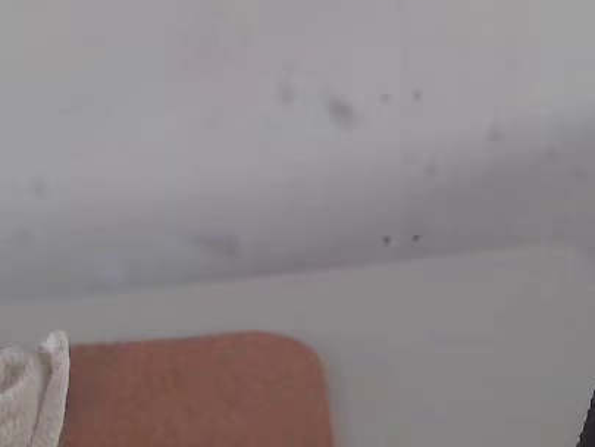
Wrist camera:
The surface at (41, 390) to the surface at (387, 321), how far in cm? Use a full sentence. In the real scene, the surface at (41, 390) and the surface at (387, 321) are separated by 20.6 cm, point to point.
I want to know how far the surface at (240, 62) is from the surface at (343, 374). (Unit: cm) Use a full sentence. Going straight from the surface at (240, 62) to the surface at (343, 374) covers 40.9 cm.
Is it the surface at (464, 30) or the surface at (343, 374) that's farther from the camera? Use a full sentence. Comparing the surface at (343, 374) and the surface at (464, 30), the more distant object is the surface at (464, 30).
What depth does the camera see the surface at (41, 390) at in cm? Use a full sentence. The surface at (41, 390) lies at roughly 41.2 cm from the camera.
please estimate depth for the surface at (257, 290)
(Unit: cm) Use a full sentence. The surface at (257, 290) appears at a camera distance of 51.8 cm.
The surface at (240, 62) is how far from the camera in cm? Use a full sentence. Measured from the camera, the surface at (240, 62) is 76.6 cm away.
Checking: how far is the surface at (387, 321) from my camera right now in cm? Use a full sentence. The surface at (387, 321) sits 48.2 cm from the camera.
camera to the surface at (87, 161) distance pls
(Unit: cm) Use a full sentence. The distance from the camera to the surface at (87, 161) comes out to 79.1 cm.
